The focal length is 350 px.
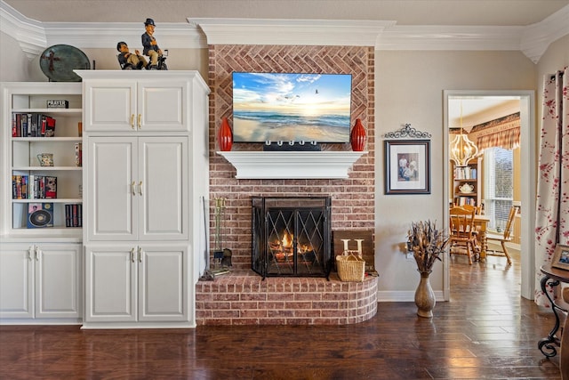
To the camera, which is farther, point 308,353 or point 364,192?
point 364,192

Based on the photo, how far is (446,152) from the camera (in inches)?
146

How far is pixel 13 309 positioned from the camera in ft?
10.2

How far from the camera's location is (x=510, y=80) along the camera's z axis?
376cm

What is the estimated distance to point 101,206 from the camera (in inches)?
119

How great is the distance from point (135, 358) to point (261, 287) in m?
1.12

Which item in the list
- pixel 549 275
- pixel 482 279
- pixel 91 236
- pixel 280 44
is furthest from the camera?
pixel 482 279

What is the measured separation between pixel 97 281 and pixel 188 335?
3.03 ft

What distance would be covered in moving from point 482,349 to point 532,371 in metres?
0.35

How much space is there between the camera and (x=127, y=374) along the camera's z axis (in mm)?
2357

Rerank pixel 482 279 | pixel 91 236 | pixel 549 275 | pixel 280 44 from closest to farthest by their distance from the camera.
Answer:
pixel 549 275, pixel 91 236, pixel 280 44, pixel 482 279

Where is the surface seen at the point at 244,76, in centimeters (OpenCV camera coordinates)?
(-39, -112, 346)

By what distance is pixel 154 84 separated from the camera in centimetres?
301

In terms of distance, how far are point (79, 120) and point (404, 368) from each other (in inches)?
145

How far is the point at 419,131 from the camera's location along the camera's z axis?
12.2 feet

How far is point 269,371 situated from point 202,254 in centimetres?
138

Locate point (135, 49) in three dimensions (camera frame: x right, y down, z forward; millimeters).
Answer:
(-1546, -1458, 3623)

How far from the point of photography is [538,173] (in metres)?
3.68

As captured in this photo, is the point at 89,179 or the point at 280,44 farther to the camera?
the point at 280,44

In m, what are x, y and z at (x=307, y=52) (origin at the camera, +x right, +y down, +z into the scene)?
(0.23, -1.43, 3.61)

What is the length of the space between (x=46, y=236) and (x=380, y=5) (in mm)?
3695

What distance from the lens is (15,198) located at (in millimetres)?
3268
